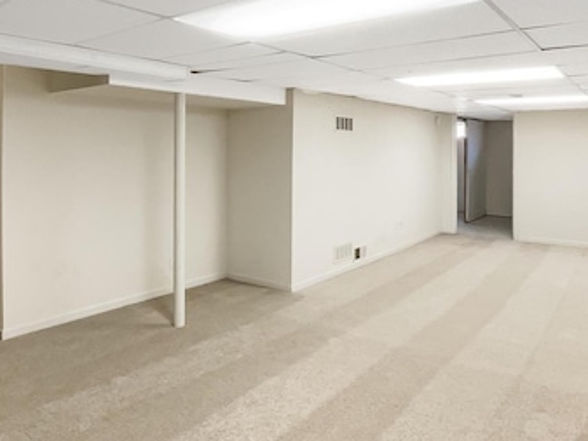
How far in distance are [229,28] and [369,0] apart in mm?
800

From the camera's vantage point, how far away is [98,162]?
4.58m

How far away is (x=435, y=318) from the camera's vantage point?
4811 mm

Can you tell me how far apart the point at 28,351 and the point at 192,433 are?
1.75 m

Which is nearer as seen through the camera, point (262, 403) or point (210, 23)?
point (210, 23)

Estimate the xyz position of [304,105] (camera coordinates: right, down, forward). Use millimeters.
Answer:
(95, -1258, 5561)

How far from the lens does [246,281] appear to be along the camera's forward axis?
593 centimetres

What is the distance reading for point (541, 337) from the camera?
4.40 meters

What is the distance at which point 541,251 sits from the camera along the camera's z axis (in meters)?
7.97

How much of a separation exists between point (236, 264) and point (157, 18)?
12.8ft

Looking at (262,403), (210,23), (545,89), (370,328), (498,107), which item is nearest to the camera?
(210,23)

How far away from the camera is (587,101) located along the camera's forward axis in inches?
277

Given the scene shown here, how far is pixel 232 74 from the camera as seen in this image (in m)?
4.19

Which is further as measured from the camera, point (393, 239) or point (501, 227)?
point (501, 227)

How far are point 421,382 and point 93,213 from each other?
3094 millimetres

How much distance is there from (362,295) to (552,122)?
5149mm

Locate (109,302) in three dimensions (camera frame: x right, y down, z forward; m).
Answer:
(-1.76, 0.77, 4.77)

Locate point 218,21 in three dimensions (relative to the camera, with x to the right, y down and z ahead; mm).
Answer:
(-386, -1008, 2539)

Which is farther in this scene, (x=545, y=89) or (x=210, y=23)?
(x=545, y=89)

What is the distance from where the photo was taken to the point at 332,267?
6.27 meters

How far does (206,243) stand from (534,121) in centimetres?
599

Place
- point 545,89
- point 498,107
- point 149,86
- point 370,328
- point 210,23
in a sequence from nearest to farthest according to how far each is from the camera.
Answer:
point 210,23 → point 149,86 → point 370,328 → point 545,89 → point 498,107

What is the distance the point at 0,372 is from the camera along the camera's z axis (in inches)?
133
